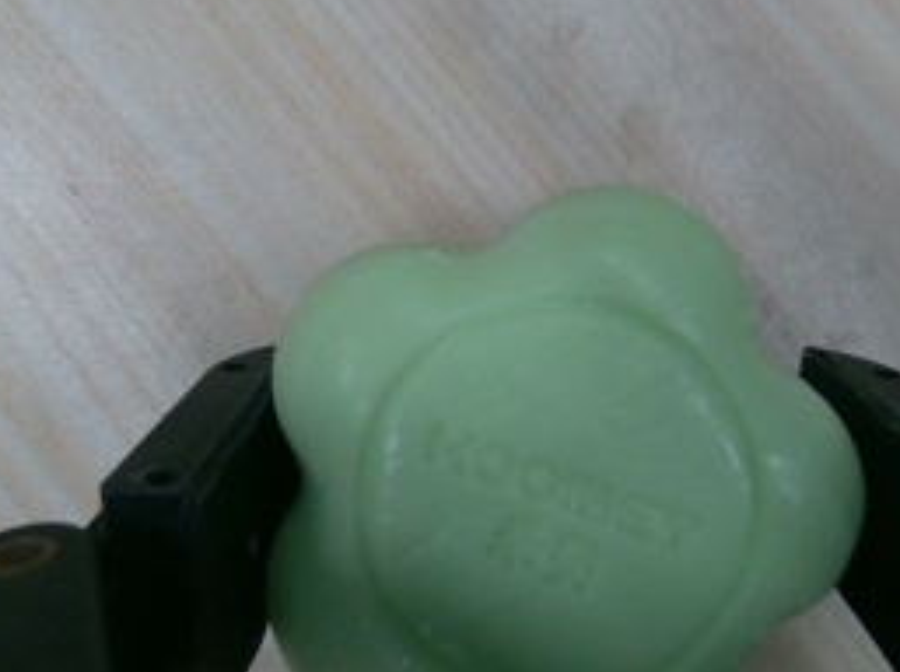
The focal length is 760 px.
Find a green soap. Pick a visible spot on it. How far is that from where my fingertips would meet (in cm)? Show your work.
Where the fingertips would meet: at (531, 380), depth: about 11.2 cm
Green soap: at (579, 509), depth: about 6.3 cm
Ahead = object depth - fingertip depth = 6.3 - 11.2 = -4.9 cm
Right of the fingertips: about 0.0 cm
Down from the fingertips: about 0.8 cm
Straight-line distance = sqrt(ahead^2 + right^2 + down^2) = sqrt((-4.9)^2 + 0.0^2 + 0.8^2) = 5.0 cm
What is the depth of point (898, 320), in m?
0.110
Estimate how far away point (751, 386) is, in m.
0.066
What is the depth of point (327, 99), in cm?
10.8
